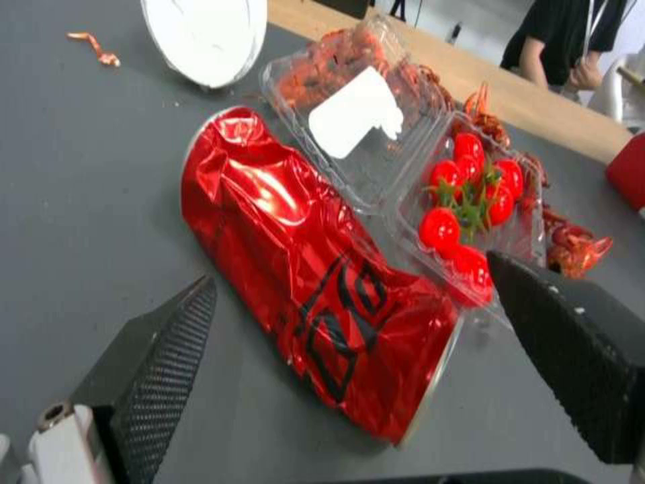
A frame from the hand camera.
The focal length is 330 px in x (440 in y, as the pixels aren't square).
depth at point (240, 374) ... 0.15 meters
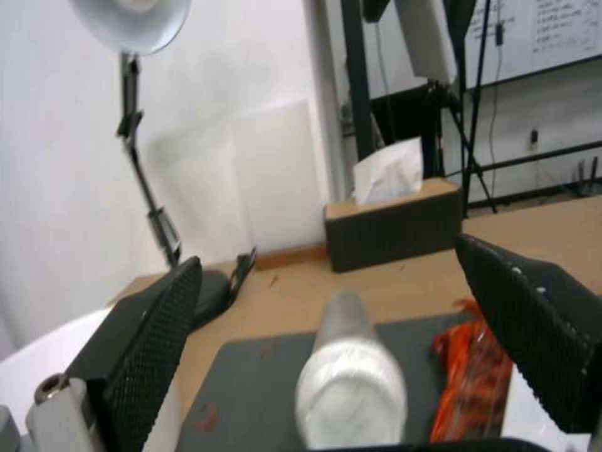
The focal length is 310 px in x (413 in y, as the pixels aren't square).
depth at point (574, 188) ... 2.48 meters
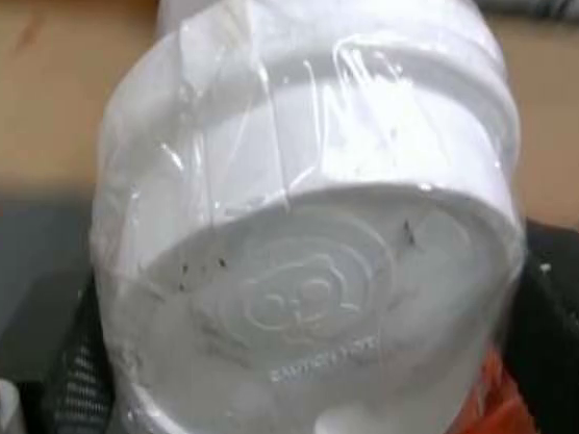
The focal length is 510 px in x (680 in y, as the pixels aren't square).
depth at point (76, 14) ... 0.42 meters
